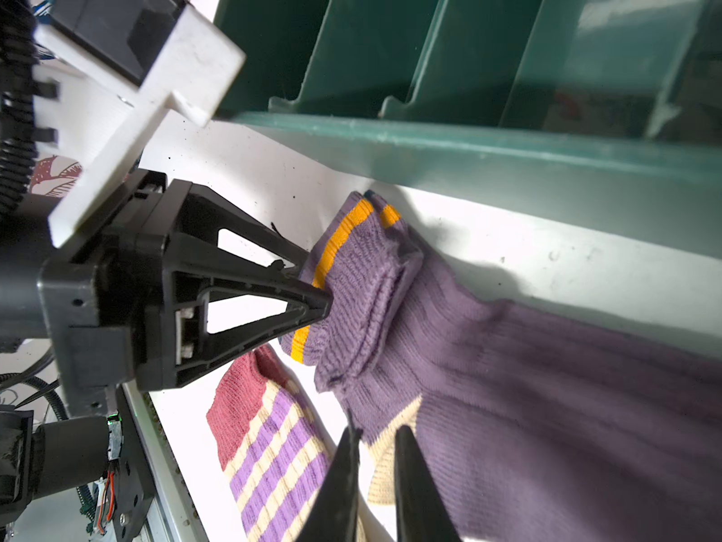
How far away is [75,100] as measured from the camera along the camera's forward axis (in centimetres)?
11.1

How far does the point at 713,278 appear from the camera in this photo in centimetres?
9.1

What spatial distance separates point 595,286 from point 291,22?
0.630ft

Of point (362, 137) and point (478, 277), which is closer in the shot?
point (362, 137)

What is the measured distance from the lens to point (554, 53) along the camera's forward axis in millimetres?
126

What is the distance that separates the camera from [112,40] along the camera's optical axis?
9.6cm

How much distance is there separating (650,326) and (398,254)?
0.091 m

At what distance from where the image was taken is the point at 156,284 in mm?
120

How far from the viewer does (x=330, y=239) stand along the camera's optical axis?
164 mm

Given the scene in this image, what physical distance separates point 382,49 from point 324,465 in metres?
0.204

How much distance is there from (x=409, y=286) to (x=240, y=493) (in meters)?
0.185

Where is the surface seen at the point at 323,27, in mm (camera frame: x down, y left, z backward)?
(-92, 15, -122)

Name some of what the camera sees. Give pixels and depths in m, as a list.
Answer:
- purple sock [529,376]: 0.106 m

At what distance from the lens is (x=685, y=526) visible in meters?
0.081

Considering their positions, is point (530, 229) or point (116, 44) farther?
point (530, 229)

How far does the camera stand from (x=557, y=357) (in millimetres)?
108

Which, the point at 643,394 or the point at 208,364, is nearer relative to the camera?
the point at 643,394

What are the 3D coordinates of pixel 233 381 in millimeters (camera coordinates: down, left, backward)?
(74, 91, -225)
